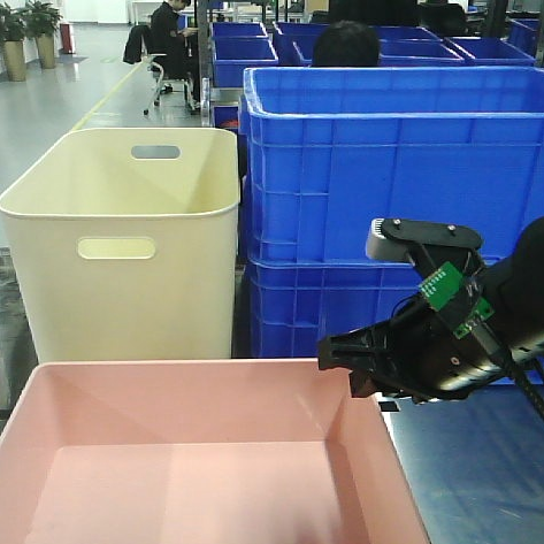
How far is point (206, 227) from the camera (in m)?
0.564
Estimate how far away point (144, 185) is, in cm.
90.3
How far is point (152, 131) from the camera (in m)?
0.874
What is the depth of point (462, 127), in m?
0.551
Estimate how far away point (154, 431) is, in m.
0.589
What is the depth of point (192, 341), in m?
0.628
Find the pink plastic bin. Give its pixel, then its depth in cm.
(194, 454), 58.3 cm
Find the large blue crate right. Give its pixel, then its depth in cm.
(329, 153), 55.8 cm
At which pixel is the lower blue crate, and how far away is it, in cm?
(290, 306), 63.8 cm
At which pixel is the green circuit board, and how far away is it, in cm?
(445, 285), 34.1 cm
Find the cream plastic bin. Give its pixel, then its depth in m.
(124, 246), 0.946 m
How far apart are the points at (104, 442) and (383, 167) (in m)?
0.403
